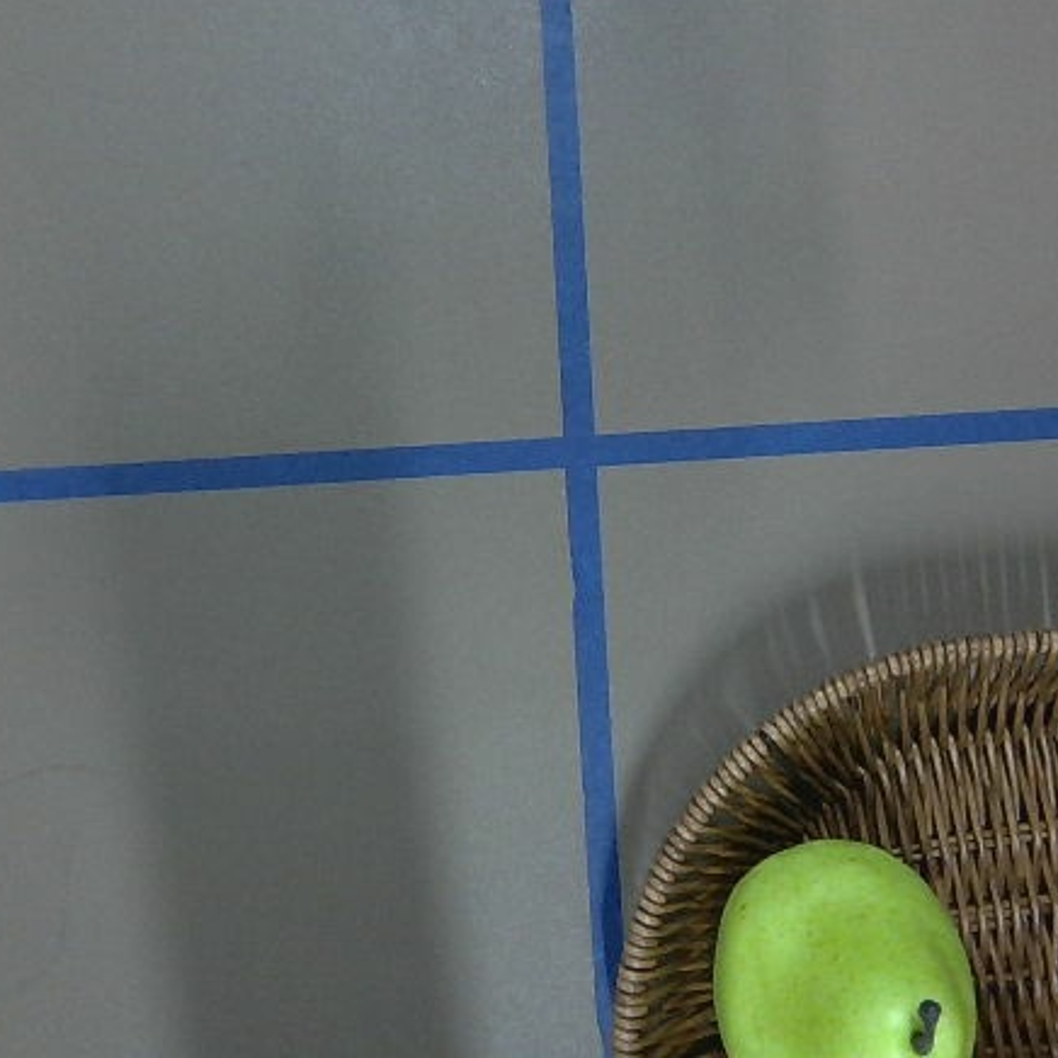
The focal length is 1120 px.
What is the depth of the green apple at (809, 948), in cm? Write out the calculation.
Physical span ~ 6.5 cm
Opposite edges: (717, 948), (964, 948)
Span in the image = 964 - 717 = 247 px
Distance from the camera = focal length * physical span / span in the image = 1120 * 6.5 / 247 = 29.5 cm
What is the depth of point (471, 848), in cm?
35.2
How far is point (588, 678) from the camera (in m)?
0.352
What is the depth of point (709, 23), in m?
0.352
